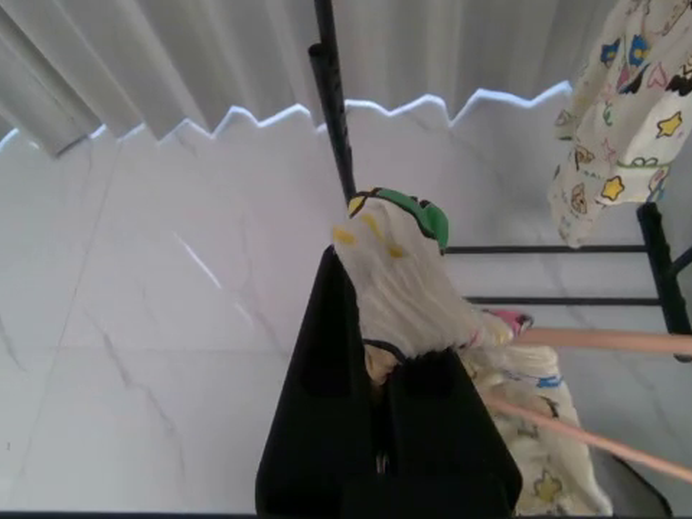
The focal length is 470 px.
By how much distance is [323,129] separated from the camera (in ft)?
4.770

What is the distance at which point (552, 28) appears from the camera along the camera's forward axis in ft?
3.945

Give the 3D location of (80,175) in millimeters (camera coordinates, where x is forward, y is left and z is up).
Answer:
(1456, 861, 273)

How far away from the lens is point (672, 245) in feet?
3.991

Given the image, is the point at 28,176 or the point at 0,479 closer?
the point at 0,479

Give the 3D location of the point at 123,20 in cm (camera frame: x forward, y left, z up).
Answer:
(116.1, 57.3, 61.6)

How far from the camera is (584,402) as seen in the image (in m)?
1.058

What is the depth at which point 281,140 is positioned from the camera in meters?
1.449

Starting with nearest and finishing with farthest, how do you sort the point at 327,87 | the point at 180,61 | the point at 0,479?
1. the point at 327,87
2. the point at 0,479
3. the point at 180,61

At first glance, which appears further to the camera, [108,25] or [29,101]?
[29,101]

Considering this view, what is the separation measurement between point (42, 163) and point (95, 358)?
738 millimetres

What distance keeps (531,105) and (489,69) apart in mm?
176

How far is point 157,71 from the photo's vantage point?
1.319m

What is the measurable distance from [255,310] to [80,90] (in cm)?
85.3

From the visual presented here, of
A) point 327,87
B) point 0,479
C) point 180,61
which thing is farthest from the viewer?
point 180,61

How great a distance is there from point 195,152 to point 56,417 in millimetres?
851

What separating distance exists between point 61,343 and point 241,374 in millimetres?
518

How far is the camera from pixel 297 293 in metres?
1.240

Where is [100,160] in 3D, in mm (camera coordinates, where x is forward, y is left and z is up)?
(1475, 803, 323)

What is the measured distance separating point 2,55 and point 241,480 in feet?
4.295

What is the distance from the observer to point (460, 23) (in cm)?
120.4

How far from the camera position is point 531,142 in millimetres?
1365
